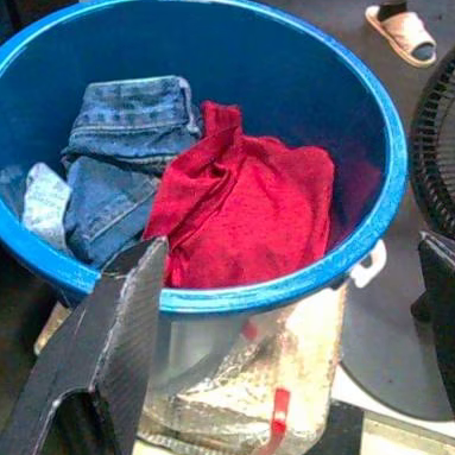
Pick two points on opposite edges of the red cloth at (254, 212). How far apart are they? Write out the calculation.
True span ≈ 15.6 cm
Edges: (161, 183), (328, 235)
Apparent span = sqrt((328 - 161)^2 + (235 - 183)^2) = 175 px
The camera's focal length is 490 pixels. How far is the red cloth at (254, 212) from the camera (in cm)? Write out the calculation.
Distance = focal length * true span / apparent span = 490 * 15.6 / 175 = 43.7 cm
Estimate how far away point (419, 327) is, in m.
0.83
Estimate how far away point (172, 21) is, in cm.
45.7
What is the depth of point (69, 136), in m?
0.46
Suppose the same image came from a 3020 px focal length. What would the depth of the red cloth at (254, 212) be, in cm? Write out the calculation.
Distance = focal length * true span / apparent span = 3020 * 15.6 / 175 = 269.2 cm
